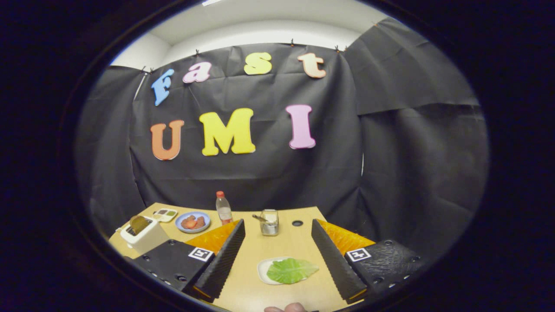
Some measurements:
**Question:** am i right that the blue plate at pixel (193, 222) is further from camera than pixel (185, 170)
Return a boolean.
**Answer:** false

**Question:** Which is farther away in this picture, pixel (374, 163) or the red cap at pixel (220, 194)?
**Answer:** pixel (374, 163)

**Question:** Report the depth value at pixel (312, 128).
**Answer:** 0.831 meters

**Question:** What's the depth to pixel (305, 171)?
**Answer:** 0.889 meters

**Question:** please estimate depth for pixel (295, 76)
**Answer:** 0.782 meters

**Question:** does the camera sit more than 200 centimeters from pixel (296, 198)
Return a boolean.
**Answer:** false

